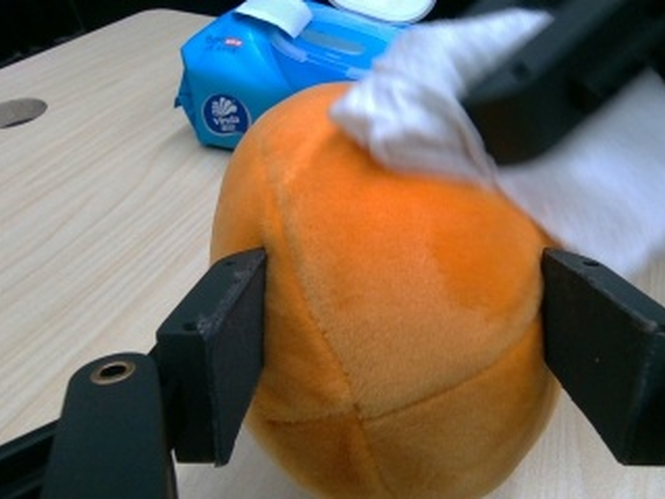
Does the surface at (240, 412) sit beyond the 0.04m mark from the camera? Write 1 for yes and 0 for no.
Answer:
1
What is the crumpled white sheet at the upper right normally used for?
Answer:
A sheet like that is normally used for wiping and cleaning things.
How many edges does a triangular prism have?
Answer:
A triangular prism has nine edges.
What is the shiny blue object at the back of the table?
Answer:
It looks like a soft plastic pack of Vinda wipes.
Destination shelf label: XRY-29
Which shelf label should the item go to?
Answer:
Shelf XRY-29
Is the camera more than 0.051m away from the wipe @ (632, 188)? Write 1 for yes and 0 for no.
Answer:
1
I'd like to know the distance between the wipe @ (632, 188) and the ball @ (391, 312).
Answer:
~0.063m
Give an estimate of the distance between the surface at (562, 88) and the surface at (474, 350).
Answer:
~0.050m
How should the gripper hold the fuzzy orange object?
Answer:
Hold it from both sides with gentle, even pressure so it doesn't get squashed or slip out.
